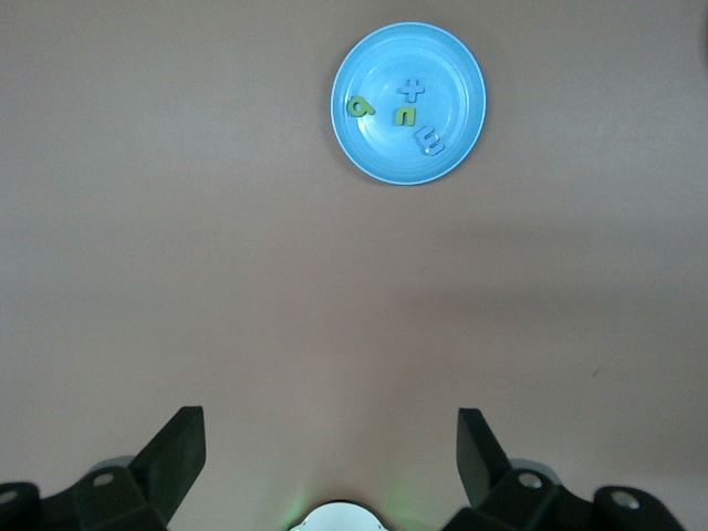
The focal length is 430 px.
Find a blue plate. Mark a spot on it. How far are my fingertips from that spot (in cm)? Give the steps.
Where the fingertips would meet: at (330, 432), depth ≈ 16.4 cm
Blue plate: at (381, 152), depth ≈ 58.3 cm
Forward = object depth − fingertip depth = 58.3 − 16.4 = 41.9 cm
Right of the fingertips ≈ 4.2 cm
Down from the fingertips ≈ -22.3 cm
Total distance = √(forward² + right² + down²) = √(41.9² + 4.2² + (-22.3)²) = 47.7 cm
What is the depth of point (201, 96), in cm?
58.2
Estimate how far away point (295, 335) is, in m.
0.652
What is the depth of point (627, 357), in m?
0.637
